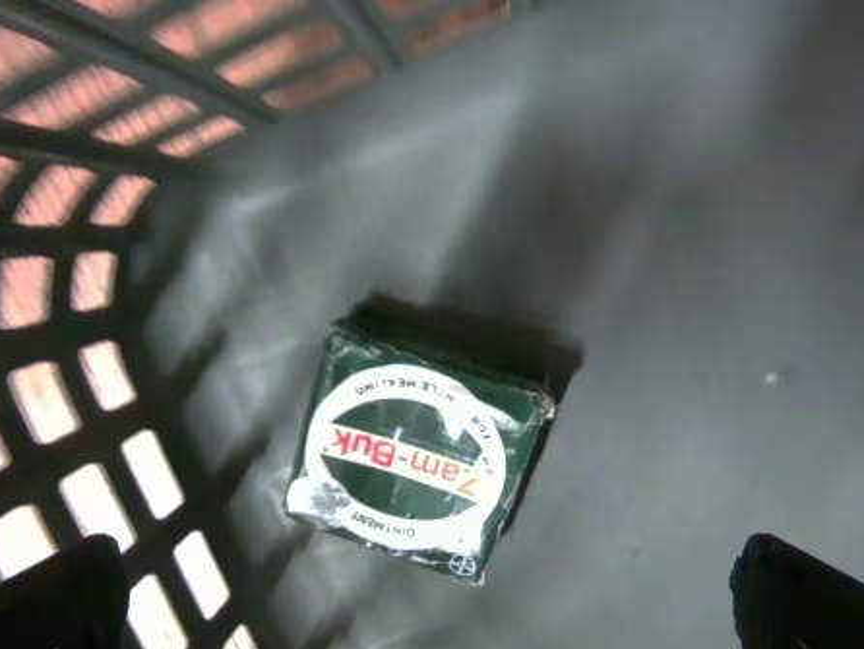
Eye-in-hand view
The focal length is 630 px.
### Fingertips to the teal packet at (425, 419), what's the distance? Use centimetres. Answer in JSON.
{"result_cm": 7.7}

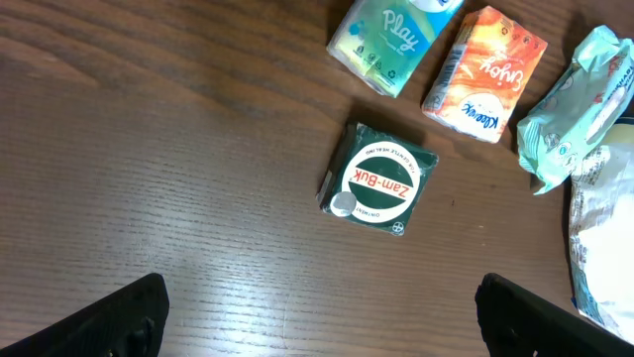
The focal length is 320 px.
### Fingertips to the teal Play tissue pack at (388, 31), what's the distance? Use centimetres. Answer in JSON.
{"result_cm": 15.1}

